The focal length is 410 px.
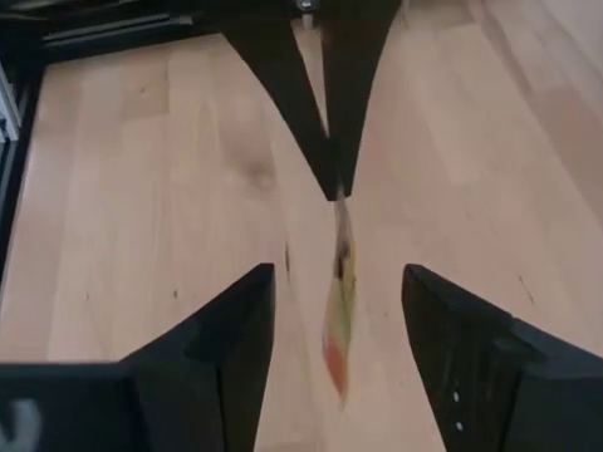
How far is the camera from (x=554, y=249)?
303mm

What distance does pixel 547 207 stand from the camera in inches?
12.58

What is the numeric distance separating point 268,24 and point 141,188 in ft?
0.91

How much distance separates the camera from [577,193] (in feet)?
1.06

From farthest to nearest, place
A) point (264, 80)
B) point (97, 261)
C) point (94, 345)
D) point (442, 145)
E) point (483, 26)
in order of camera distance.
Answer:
point (483, 26) > point (442, 145) > point (97, 261) > point (94, 345) > point (264, 80)

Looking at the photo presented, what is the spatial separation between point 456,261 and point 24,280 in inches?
13.34

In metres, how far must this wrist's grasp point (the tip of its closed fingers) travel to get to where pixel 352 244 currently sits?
0.21

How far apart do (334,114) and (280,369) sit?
19.9 cm

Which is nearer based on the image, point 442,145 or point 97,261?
point 97,261

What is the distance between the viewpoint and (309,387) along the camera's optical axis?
0.27 m

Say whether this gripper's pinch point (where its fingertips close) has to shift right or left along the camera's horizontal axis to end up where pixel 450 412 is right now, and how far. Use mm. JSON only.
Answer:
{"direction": "right", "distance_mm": 20}

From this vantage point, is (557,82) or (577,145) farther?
(557,82)

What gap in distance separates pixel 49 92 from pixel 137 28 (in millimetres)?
116

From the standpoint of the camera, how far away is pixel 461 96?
0.38 meters

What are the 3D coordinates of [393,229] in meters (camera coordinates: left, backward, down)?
(-0.072, -0.320, 0.002)

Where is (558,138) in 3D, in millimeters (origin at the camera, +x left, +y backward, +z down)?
(-221, -350, -75)

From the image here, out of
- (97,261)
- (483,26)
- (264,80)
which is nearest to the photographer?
(264,80)

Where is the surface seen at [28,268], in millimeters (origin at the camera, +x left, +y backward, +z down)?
(223, -327, 34)

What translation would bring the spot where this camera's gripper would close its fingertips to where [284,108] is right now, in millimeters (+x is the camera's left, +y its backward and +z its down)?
(15, -18, -55)

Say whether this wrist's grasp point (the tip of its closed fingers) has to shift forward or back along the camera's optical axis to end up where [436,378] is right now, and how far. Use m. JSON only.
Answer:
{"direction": "back", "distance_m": 0.023}

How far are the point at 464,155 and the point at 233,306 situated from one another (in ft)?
1.05

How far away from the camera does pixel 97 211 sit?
349mm

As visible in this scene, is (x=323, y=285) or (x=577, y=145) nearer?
(x=323, y=285)

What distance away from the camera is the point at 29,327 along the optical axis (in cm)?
30.3

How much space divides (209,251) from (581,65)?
15.31 inches

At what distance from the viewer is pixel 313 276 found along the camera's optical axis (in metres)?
0.31

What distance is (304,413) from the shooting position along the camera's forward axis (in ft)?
0.86
